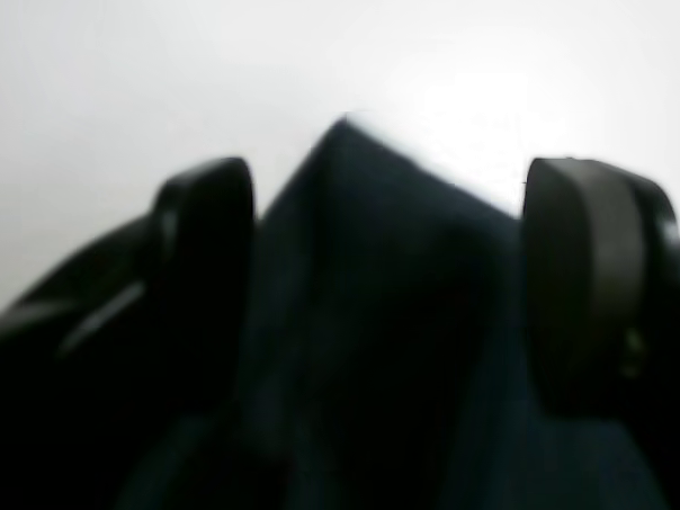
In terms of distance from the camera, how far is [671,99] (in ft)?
0.535

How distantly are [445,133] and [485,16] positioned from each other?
0.038 meters

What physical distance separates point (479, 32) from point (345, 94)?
4.2 centimetres

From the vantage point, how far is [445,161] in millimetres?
153

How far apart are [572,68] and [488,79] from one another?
25 millimetres

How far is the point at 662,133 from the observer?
0.160 meters

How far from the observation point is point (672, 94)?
16.4 centimetres

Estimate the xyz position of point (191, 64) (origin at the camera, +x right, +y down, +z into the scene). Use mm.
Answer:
(-36, -47, 153)

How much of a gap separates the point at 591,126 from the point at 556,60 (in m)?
0.021

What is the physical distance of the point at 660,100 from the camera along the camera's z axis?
0.533ft

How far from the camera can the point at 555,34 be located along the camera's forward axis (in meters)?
0.164

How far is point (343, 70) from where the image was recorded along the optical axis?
0.156 meters

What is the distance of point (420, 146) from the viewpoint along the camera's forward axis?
0.502 feet

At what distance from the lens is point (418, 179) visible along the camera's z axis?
14.7 centimetres

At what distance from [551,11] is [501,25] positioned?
0.053 feet

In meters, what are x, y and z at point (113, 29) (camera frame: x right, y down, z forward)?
(-0.055, -0.055, 0.154)

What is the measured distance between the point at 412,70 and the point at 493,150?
0.030 meters

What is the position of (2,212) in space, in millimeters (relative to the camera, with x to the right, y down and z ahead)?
(-73, -10, 141)
